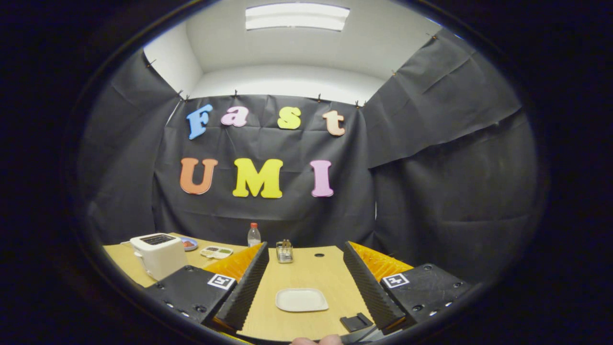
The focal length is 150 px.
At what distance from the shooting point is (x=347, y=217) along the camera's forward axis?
114.1 cm

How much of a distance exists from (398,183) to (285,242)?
0.812m

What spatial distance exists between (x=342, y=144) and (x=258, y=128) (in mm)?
708

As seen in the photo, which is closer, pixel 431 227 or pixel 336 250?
pixel 431 227

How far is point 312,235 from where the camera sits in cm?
108.1

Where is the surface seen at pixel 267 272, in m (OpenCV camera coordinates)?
(-0.184, 0.476, 0.504)

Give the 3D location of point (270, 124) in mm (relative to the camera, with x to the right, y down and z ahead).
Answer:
(-334, -470, 1176)

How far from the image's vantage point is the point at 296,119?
123.9 centimetres

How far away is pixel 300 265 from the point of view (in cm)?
61.0

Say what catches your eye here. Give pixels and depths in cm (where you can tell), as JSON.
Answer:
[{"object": "blue round plate", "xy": [188, 244]}, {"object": "white box-shaped toaster", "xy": [157, 254]}, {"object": "small metal wire rack", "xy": [284, 251]}, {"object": "light wooden table", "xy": [311, 275], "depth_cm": 49.9}, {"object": "pale square plate", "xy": [301, 300]}, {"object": "small white divided tray", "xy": [217, 251], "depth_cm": 61.1}]

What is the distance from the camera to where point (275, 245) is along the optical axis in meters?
0.989

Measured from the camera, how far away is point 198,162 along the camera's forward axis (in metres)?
0.957

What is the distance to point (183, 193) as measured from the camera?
850 millimetres

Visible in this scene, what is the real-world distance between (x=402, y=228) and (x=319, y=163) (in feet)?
2.706

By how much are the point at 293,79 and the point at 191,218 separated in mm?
1978

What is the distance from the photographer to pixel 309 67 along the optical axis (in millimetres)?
1660

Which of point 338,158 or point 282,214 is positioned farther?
point 338,158

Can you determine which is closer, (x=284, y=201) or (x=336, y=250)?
(x=336, y=250)
